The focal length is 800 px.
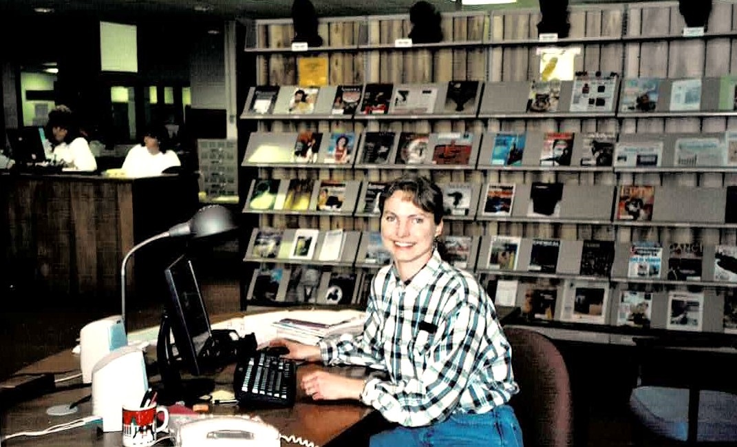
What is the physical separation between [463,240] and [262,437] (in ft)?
13.5

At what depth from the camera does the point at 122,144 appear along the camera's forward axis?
15.7m

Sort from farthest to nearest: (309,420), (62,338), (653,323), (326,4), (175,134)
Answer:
(175,134) → (326,4) → (62,338) → (653,323) → (309,420)

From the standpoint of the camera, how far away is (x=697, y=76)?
16.9 feet

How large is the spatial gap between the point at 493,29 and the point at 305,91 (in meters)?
1.44

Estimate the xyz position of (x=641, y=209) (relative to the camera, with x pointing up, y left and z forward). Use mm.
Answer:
(94, -1774, 5211)

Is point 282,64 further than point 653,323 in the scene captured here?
Yes

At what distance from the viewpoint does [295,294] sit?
605 centimetres

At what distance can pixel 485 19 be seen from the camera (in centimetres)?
553

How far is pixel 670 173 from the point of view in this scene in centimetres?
527

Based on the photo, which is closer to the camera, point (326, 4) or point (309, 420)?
point (309, 420)

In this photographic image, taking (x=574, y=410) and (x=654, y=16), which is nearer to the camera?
(x=574, y=410)

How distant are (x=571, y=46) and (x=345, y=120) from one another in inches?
66.8

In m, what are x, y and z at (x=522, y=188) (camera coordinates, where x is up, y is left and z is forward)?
(0.24, -1.06, 5.49)

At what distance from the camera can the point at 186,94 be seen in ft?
55.9

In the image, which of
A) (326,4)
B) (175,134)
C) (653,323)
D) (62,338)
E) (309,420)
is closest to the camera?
(309,420)

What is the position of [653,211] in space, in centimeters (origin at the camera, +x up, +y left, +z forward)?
(8, -183, 516)

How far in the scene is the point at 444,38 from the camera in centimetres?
567

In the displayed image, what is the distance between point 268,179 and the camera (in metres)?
6.17

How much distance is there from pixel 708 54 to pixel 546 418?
3.84m

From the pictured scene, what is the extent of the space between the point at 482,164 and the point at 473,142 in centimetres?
20

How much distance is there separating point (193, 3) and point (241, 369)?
28.3 feet

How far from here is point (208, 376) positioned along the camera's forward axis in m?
2.38
